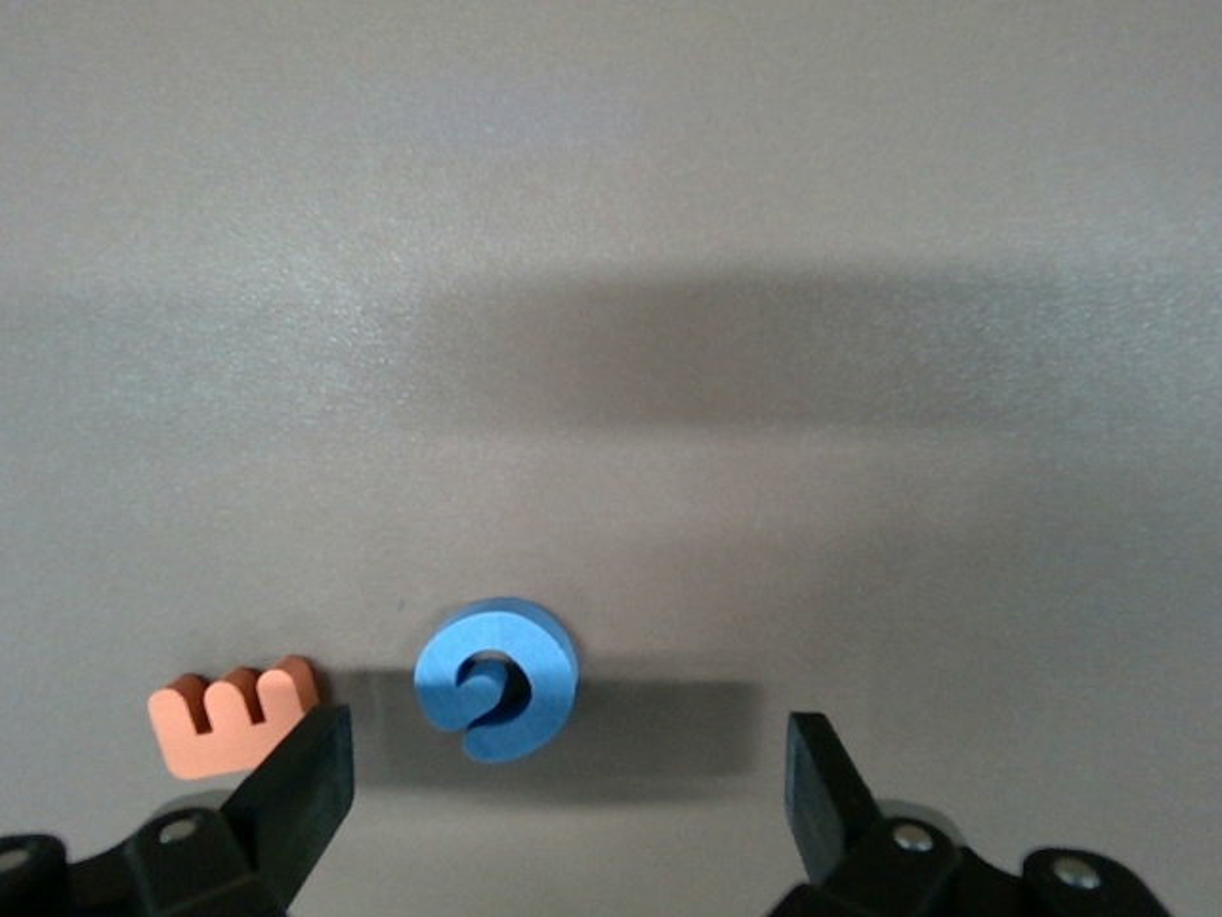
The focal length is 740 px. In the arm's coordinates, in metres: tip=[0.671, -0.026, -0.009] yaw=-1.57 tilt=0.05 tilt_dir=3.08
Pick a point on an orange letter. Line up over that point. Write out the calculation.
Orange letter: pixel (233, 713)
Where the gripper would land: (570, 746)
Offset right in the image ≈ -0.069 m
Offset up in the image ≈ 0.014 m
Image right, in the arm's axes = (cos(yaw), sin(yaw)) = (cos(-1.57), sin(-1.57)) = (0.001, -1.000)
Image up, in the arm's axes = (-sin(yaw), cos(yaw)) = (1.000, 0.001)
Move = offset right × image right + offset up × image up = -0.069 × (0.001, -1.000) + 0.014 × (1.000, 0.001) = (0.014, 0.069) m
Target = tip + move = (0.671, -0.026) + (0.014, 0.069) = (0.685, 0.043) m
Length of the move = √(0.014² + 0.069²) = 0.070 m
Lined up already (within 0.02 m)? 0.070 ≥ 0.02, so no
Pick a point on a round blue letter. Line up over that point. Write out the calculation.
Round blue letter: pixel (499, 681)
Where the gripper would land: (570, 746)
Offset right in the image ≈ -0.014 m
Offset up in the image ≈ 0.020 m
Image right, in the arm's axes = (cos(yaw), sin(yaw)) = (cos(-1.57), sin(-1.57)) = (0.001, -1.000)
Image up, in the arm's axes = (-sin(yaw), cos(yaw)) = (1.000, 0.001)
Move = offset right × image right + offset up × image up = -0.014 × (0.001, -1.000) + 0.020 × (1.000, 0.001) = (0.020, 0.014) m
Target = tip + move = (0.671, -0.026) + (0.020, 0.014) = (0.691, -0.012) m
Length of the move = √(0.020² + 0.014²) = 0.024 m
Lined up already (within 0.02 m)? 0.024 ≥ 0.02, so no
